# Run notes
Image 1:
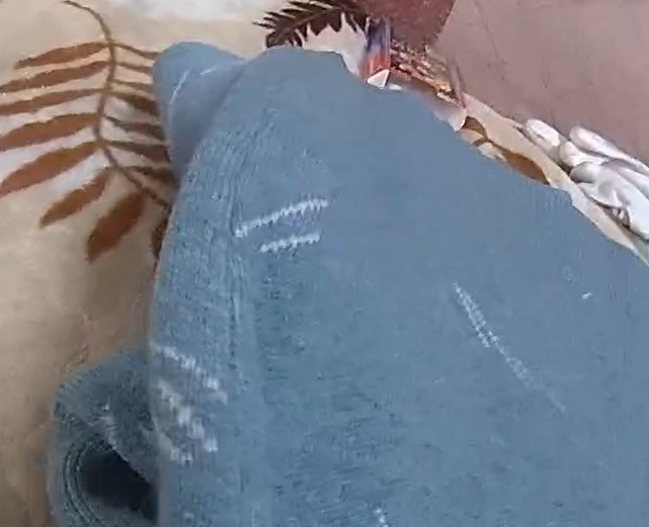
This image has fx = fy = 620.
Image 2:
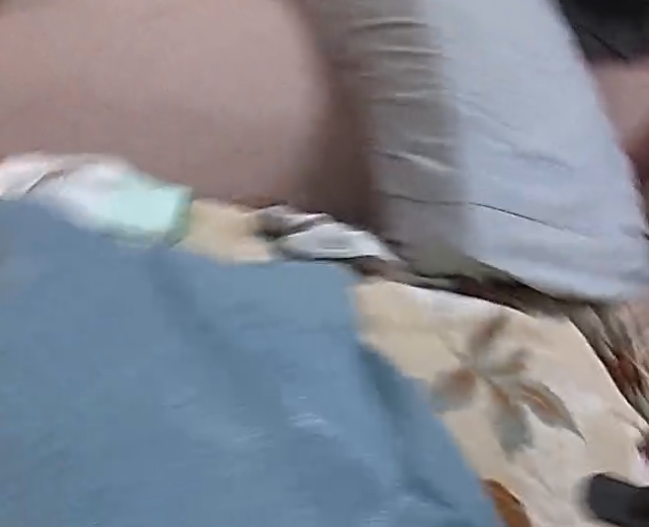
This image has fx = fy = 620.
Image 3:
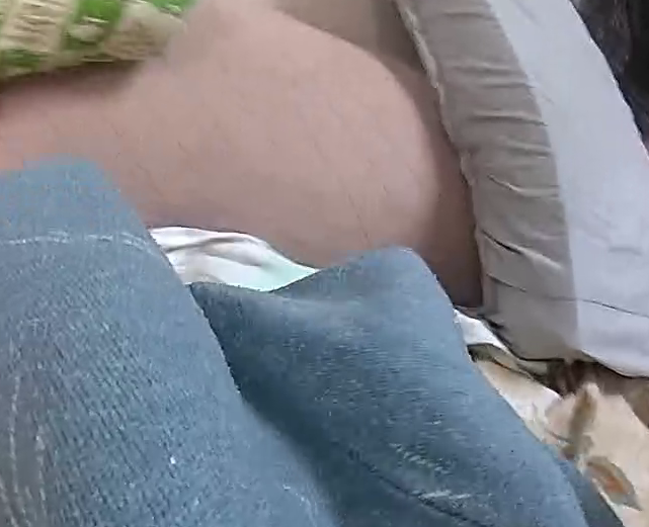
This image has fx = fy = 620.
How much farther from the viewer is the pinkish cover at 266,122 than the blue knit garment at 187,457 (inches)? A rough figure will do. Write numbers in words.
sixteen inches
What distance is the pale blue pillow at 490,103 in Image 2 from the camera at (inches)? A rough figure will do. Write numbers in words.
twenty inches
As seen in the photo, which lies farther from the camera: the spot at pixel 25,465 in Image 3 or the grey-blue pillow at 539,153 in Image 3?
the grey-blue pillow at 539,153 in Image 3
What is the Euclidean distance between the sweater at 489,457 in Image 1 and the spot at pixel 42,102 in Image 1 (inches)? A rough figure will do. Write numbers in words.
eight inches
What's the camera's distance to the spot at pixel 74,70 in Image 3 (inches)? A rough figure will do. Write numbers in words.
sixteen inches
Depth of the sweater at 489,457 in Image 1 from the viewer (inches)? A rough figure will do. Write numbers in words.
six inches
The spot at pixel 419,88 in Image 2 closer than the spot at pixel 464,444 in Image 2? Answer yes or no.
no
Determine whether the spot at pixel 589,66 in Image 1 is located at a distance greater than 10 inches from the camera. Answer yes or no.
yes
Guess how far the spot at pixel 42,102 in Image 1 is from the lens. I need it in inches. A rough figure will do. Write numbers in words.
nine inches
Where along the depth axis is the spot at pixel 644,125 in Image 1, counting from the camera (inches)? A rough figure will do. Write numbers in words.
eighteen inches
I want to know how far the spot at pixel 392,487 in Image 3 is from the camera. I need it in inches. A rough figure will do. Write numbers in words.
six inches
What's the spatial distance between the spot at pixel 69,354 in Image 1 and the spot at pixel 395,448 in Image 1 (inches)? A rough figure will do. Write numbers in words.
three inches
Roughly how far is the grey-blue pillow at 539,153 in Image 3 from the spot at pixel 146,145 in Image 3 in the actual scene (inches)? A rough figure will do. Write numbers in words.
thirteen inches
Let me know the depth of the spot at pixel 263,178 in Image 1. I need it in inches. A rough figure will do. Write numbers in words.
six inches
